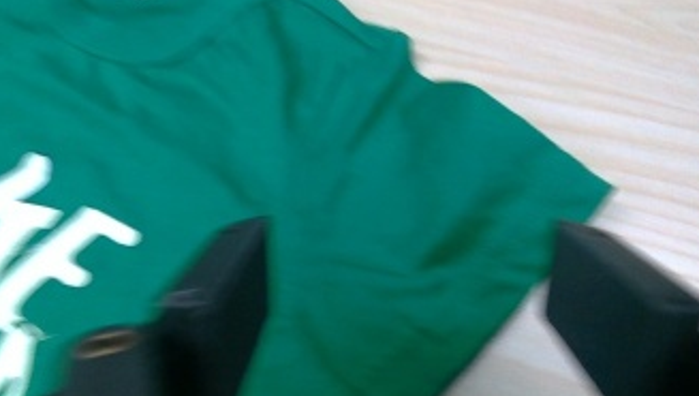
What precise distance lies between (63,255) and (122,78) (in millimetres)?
86

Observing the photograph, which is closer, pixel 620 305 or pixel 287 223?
pixel 620 305

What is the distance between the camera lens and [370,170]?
0.172m

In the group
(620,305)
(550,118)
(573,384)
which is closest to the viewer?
(620,305)

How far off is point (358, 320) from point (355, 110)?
86 millimetres

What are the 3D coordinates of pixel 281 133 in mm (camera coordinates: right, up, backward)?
(-27, 25, -185)

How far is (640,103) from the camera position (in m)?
0.185

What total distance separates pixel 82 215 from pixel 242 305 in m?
0.124

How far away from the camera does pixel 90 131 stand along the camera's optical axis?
0.194m

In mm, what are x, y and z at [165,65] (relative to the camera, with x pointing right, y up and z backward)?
(-82, 59, -211)

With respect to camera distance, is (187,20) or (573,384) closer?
(573,384)

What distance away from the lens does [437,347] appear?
0.453ft

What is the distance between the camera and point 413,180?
0.168m

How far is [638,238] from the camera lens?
0.504 ft

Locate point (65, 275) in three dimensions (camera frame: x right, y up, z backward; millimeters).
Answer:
(-97, -26, -160)

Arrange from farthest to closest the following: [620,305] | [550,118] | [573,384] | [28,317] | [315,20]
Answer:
[315,20] → [550,118] → [28,317] → [573,384] → [620,305]

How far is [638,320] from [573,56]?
16.6 centimetres

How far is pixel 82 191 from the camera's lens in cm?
17.8

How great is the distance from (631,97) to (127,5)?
0.238m

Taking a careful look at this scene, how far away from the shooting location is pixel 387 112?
18.6 centimetres

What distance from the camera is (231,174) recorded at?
17.7cm

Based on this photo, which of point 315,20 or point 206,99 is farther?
point 315,20

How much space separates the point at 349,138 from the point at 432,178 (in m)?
0.037
